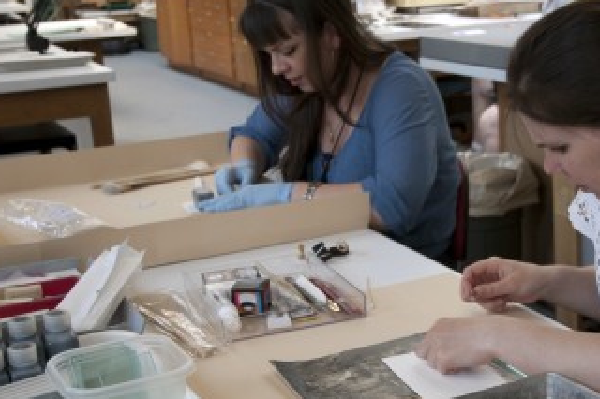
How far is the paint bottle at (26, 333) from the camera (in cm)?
121.5
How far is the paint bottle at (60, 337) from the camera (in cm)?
122.9
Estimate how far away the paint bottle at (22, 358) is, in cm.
117.9
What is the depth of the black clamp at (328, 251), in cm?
173.9
